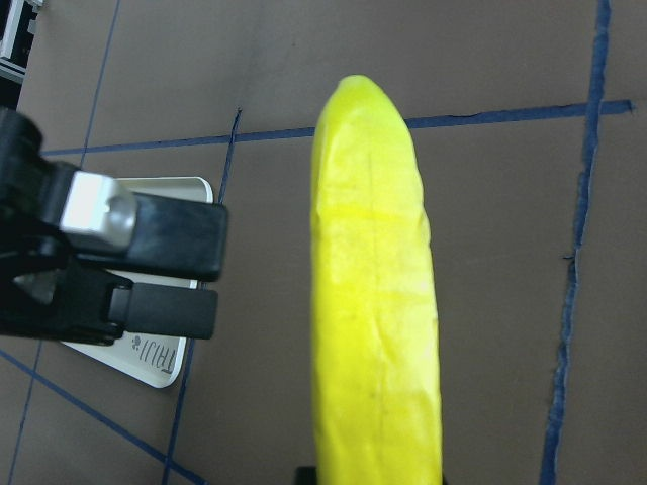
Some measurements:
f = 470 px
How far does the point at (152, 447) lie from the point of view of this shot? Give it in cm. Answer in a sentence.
I'd say 57.3 cm.
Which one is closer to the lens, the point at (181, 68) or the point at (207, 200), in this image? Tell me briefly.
The point at (207, 200), by the look of it.
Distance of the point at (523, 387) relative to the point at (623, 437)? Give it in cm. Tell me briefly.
Best guess: 6.5 cm.
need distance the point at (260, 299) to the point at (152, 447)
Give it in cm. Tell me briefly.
roughly 24.5 cm
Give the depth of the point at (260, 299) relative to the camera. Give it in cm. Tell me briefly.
Somewhere near 50.9 cm.
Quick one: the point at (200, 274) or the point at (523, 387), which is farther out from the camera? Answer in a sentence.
The point at (523, 387) is further away.
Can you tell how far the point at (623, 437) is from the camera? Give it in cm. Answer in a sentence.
The depth is 29.7 cm.
